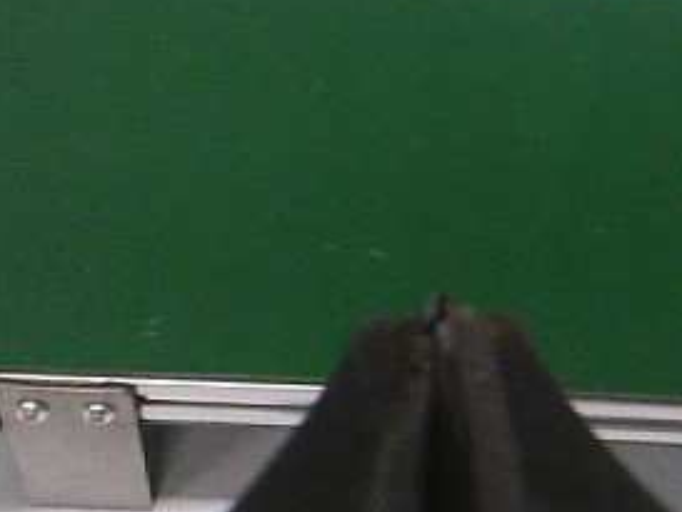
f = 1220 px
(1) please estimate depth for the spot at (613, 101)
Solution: That's 14.0 in.
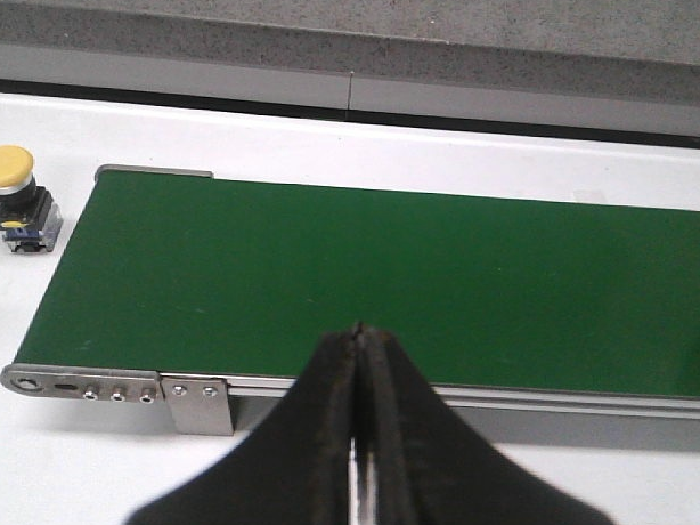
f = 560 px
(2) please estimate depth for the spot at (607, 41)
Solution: That's 19.6 in.
